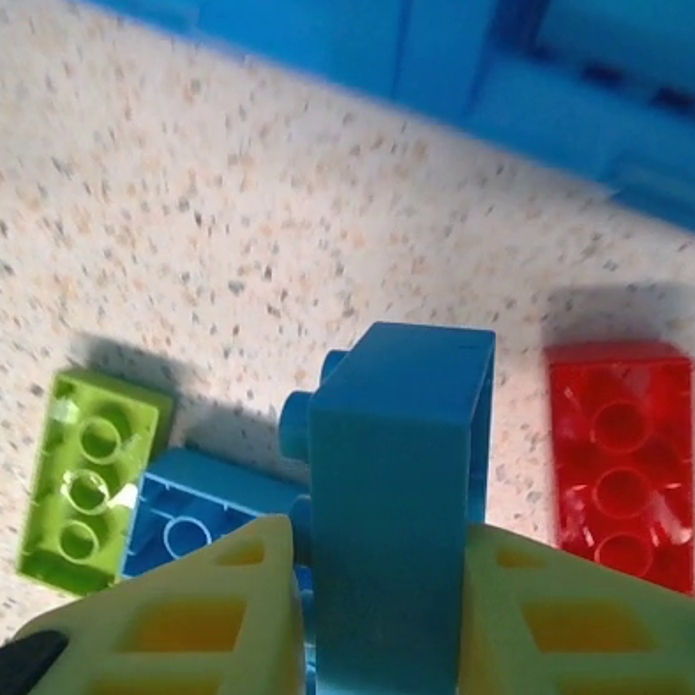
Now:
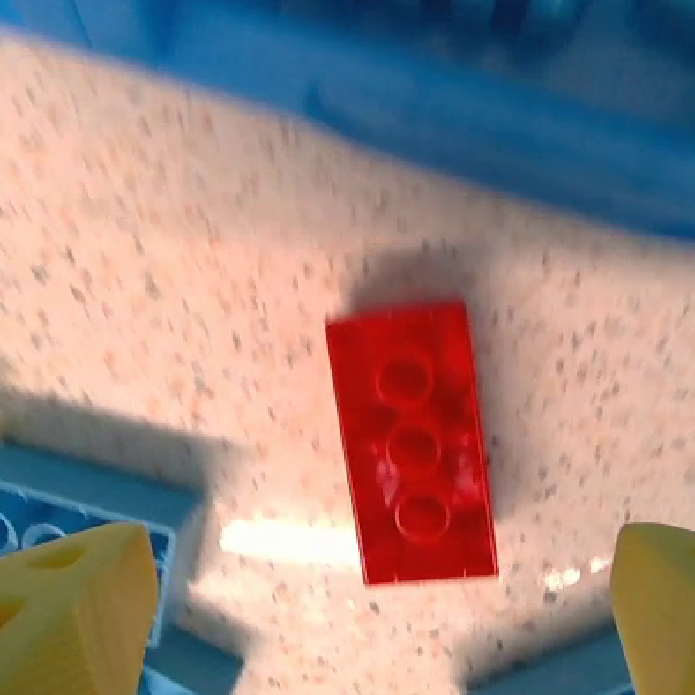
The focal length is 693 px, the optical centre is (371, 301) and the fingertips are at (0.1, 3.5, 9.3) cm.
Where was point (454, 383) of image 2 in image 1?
[670, 435]
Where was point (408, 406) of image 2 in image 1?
[621, 452]
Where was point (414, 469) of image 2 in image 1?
[621, 511]
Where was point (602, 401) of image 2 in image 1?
out of view
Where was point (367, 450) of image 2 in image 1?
[575, 488]
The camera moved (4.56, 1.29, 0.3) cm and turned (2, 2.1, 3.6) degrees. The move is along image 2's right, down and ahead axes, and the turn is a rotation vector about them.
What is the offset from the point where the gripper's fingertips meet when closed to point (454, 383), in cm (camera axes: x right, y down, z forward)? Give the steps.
Match in image 1: (670, 435)
Lens distortion: small
Corrected for the turn = (670, 435) rotated by (-2, -2.1, -3.6) degrees = (651, 440)
Shift in x = 651 − 454 = 197 px
Pixels from centre = 651 − 371 = 280 px
Depth = (focal length × move right − pixels from centre × move ahead) / shift = (693 × 4.56 − 280 × 0.3) / 197 = (3160.08 − 84) / 197 = 3076.08 / 197 = 15.6 cm
Right of the camera = (x − centre x) × depth / focal length = (454 − 371) × 15.6 / 693 = 1.9 cm
Down from the camera = (y − centre y) × depth / focal length = (383 − 301) × 15.6 / 693 = 1.8 cm
From the fingertips = (right, down, depth) − fingertips = (1.9, 1.8, 15.6) − (0.1, 3.5, 9.3) = (1.8, -1.7, 6.3) cm
Is that point where the fingertips would close? no
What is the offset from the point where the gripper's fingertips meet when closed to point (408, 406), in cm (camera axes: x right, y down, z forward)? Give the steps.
Match in image 1: (621, 452)
Lens distortion: small
Corrected for the turn = (621, 452) rotated by (-2, -2.1, -3.6) degrees = (604, 460)
Shift in x = 604 − 408 = 196 px
Pixels from centre = 604 − 371 = 233 px
Depth = (focal length × move right − pixels from centre × move ahead) / shift = (693 × 4.56 − 233 × 0.3) / 196 = (3160.08 − 69.9) / 196 = 3090.18 / 196 = 15.8 cm
Right of the camera = (x − centre x) × depth / focal length = (408 − 371) × 15.8 / 693 = 0.8 cm
Down from the camera = (y − centre y) × depth / focal length = (406 − 301) × 15.8 / 693 = 2.4 cm
From the fingertips = (right, down, depth) − fingertips = (0.8, 2.4, 15.8) − (0.1, 3.5, 9.3) = (0.7, -1.1, 6.5) cm
Is that point where the fingertips would close? no
